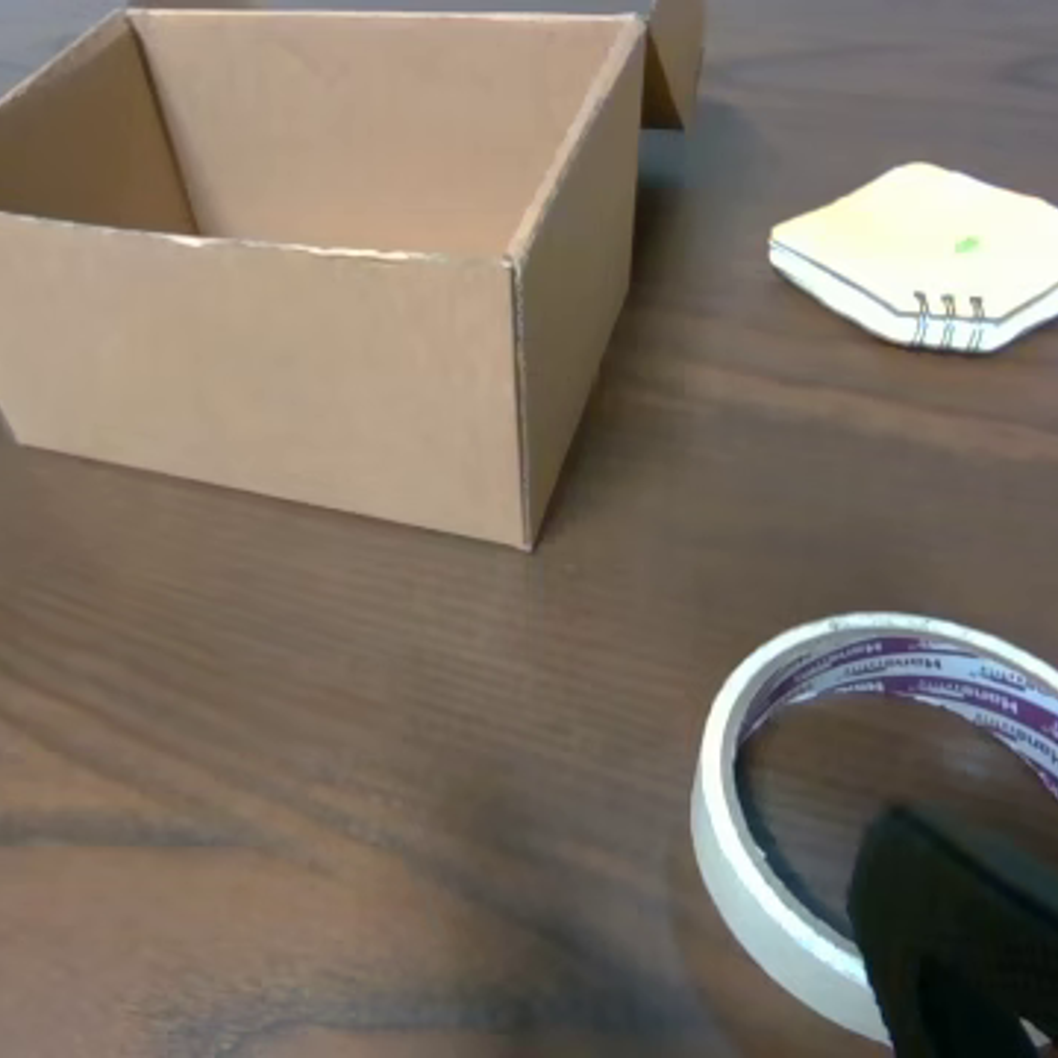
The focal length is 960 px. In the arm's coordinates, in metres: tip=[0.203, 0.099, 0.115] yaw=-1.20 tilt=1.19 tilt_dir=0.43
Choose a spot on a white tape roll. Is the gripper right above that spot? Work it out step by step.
White tape roll: at (903, 656)
Where the gripper would land: below the picture
Offset right in the picture ≈ 0.106 m
Offset up in the picture ≈ 0.093 m
Picture right, in the arm's axes = (cos(yaw), sin(yaw)) = (cos(-1.20), sin(-1.20)) = (0.362, -0.932)
Picture up, in the arm's axes = (-sin(yaw), cos(yaw)) = (0.932, 0.362)
Move = offset right * picture right + offset up * picture up = 0.106 * (0.362, -0.932) + 0.093 * (0.932, 0.362) = (0.125, -0.065) m
Target = tip + move = (0.203, 0.099) + (0.125, -0.065) = (0.328, 0.034) m
Length of the move = sqrt(0.125^2 + (-0.065)^2) = 0.141 m
Lined up (within 0.02 m)? 0.141 >= 0.02, so no
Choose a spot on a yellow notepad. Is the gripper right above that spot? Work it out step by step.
Yellow notepad: at (941, 260)
Where the gripper would land: below the picture
Offset right in the picture ≈ 0.170 m
Offset up in the picture ≈ 0.247 m
Picture right, in the arm's axes = (cos(yaw), sin(yaw)) = (cos(-1.20), sin(-1.20)) = (0.362, -0.932)
Picture up, in the arm's axes = (-sin(yaw), cos(yaw)) = (0.932, 0.362)
Move = offset right * picture right + offset up * picture up = 0.170 * (0.362, -0.932) + 0.247 * (0.932, 0.362) = (0.292, -0.069) m
Target = tip + move = (0.203, 0.099) + (0.292, -0.069) = (0.495, 0.030) m
Length of the move = sqrt(0.292^2 + (-0.069)^2) = 0.300 m
Lined up (within 0.02 m)? 0.300 >= 0.02, so no
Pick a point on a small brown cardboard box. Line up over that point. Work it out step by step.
Small brown cardboard box: at (365, 310)
Where the gripper would land: below the picture
Offset right in the picture ≈ -0.014 m
Offset up in the picture ≈ 0.155 m
Picture right, in the arm's axes = (cos(yaw), sin(yaw)) = (cos(-1.20), sin(-1.20)) = (0.362, -0.932)
Picture up, in the arm's axes = (-sin(yaw), cos(yaw)) = (0.932, 0.362)
Move = offset right * picture right + offset up * picture up = -0.014 * (0.362, -0.932) + 0.155 * (0.932, 0.362) = (0.139, 0.069) m
Target = tip + move = (0.203, 0.099) + (0.139, 0.069) = (0.342, 0.168) m
Length of the move = sqrt(0.139^2 + 0.069^2) = 0.155 m
Lined up before the move (within 0.02 m)? 0.155 >= 0.02, so no
